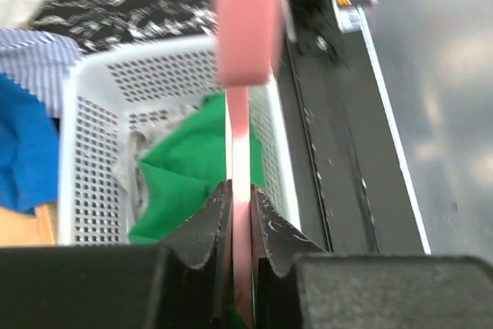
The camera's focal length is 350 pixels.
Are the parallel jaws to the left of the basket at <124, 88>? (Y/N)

N

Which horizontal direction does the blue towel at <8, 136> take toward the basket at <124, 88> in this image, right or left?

Right

